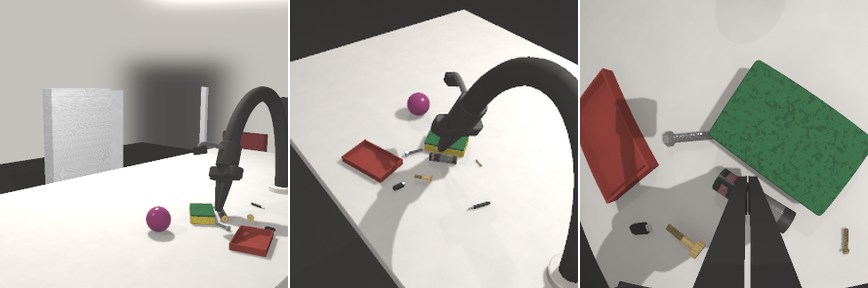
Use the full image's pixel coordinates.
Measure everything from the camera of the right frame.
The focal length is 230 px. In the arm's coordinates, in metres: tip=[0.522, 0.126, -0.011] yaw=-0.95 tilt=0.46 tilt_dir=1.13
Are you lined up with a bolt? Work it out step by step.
Bolt: at (687, 137)
Going straight down, the gripper lands at: (754, 176)
Offset right in the picture ≈ -0.058 m
Offset up in the picture ≈ 0.034 m
Picture right, in the arm's axes = (cos(yaw), sin(yaw)) = (cos(-0.95), sin(-0.95)) = (0.582, -0.813)
Picture up, in the arm's axes = (-sin(yaw), cos(yaw)) = (0.813, 0.582)
Move = offset right · picture right + offset up · picture up = -0.058 · (0.582, -0.813) + 0.034 · (0.813, 0.582) = (-0.006, 0.067) m
Goal = tip + move = (0.522, 0.126) + (-0.006, 0.067) = (0.516, 0.193) m
Length of the move = √((-0.006)² + 0.067²) = 0.067 m
Lined up (within 0.02 m)? 0.067 ≥ 0.02, so no
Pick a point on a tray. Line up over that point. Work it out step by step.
Tray: at (610, 138)
Going straight down, the gripper lands at: (754, 176)
Offset right in the picture ≈ -0.166 m
Offset up in the picture ≈ 0.033 m
Picture right, in the arm's axes = (cos(yaw), sin(yaw)) = (cos(-0.95), sin(-0.95)) = (0.582, -0.813)
Picture up, in the arm's axes = (-sin(yaw), cos(yaw)) = (0.813, 0.582)
Move = offset right · picture right + offset up · picture up = -0.166 · (0.582, -0.813) + 0.033 · (0.813, 0.582) = (-0.070, 0.154) m
Goal = tip + move = (0.522, 0.126) + (-0.070, 0.154) = (0.452, 0.280) m
Length of the move = √((-0.070)² + 0.154²) = 0.169 m
Already lined up (within 0.02 m)? 0.169 ≥ 0.02, so no
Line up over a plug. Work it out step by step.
Plug: at (640, 228)
Going straight down, the gripper lands at: (754, 176)
Offset right in the picture ≈ -0.124 m
Offset up in the picture ≈ -0.067 m
Picture right, in the arm's axes = (cos(yaw), sin(yaw)) = (cos(-0.95), sin(-0.95)) = (0.582, -0.813)
Picture up, in the arm's axes = (-sin(yaw), cos(yaw)) = (0.813, 0.582)
Move = offset right · picture right + offset up · picture up = -0.124 · (0.582, -0.813) + (-0.067) · (0.813, 0.582) = (-0.127, 0.062) m
Goal = tip + move = (0.522, 0.126) + (-0.127, 0.062) = (0.395, 0.188) m
Length of the move = √((-0.127)² + 0.062²) = 0.141 m
Already lined up (within 0.02 m)? 0.141 ≥ 0.02, so no
